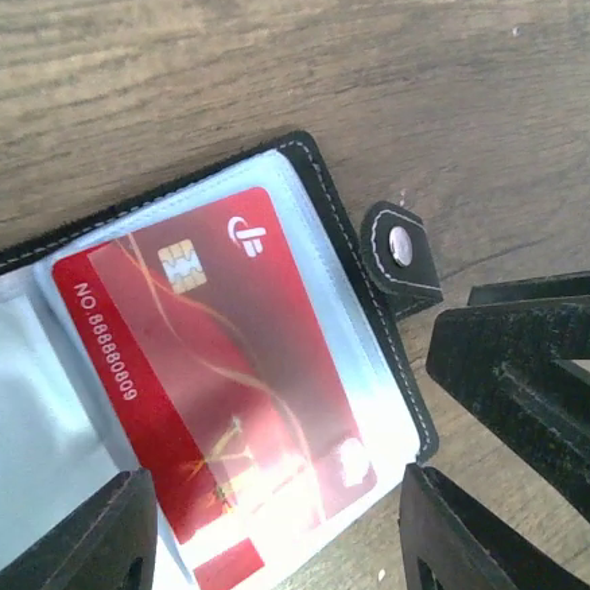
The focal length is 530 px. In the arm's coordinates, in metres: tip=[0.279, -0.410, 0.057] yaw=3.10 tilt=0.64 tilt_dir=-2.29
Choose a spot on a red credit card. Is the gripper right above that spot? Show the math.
Red credit card: at (191, 310)
Going straight down, the gripper lands at: (223, 463)
Error right in the picture ≈ -0.007 m
Error up in the picture ≈ 0.036 m
Picture right, in the arm's axes = (cos(yaw), sin(yaw)) = (cos(3.10), sin(3.10)) = (-0.999, 0.042)
Picture up, in the arm's axes = (-sin(yaw), cos(yaw)) = (-0.042, -0.999)
Move = error right × picture right + error up × picture up = -0.007 × (-0.999, 0.042) + 0.036 × (-0.042, -0.999) = (0.005, -0.036) m
Target = tip + move = (0.279, -0.410) + (0.005, -0.036) = (0.284, -0.446) m
Distance to move = √(0.005² + (-0.036)²) = 0.036 m
Lined up (within 0.02 m)? 0.036 ≥ 0.02, so no
